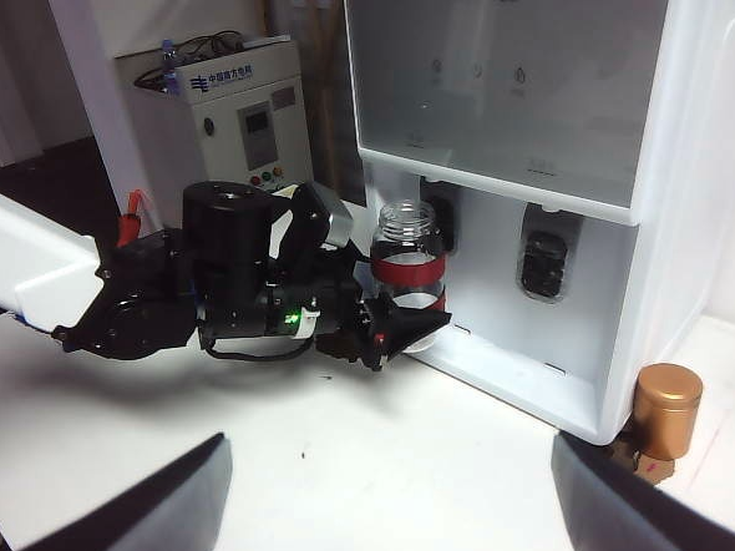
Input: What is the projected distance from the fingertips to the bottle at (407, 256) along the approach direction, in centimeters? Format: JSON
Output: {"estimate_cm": 34.4}
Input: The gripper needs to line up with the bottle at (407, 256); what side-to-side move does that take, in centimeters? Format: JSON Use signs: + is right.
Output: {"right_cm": 2.4}
